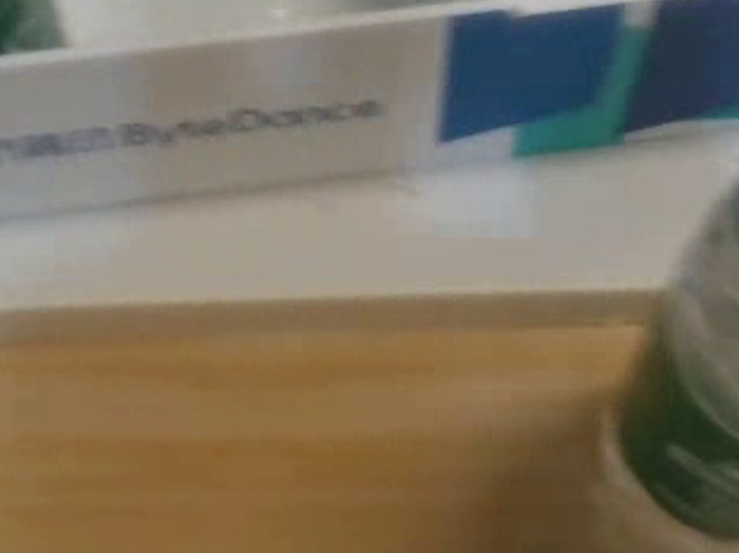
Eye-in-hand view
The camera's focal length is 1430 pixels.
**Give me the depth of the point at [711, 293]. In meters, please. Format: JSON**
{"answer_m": 0.292}

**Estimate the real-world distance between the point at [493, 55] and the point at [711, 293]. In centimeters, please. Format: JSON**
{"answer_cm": 12.9}

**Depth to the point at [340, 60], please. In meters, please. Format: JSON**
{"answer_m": 0.390}

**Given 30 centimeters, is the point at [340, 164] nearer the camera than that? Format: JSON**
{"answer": false}

